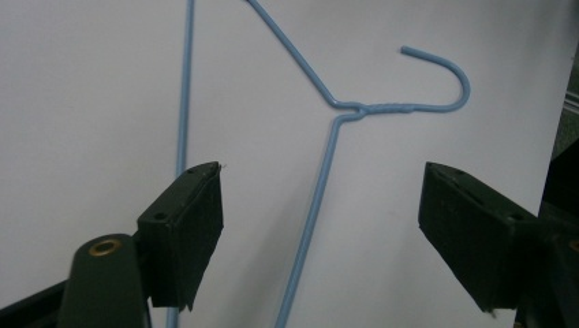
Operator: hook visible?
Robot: Yes
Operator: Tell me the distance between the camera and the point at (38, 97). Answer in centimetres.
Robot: 19.5
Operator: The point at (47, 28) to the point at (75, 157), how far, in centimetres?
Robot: 12.4
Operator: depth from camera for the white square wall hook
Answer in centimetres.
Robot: Not in frame
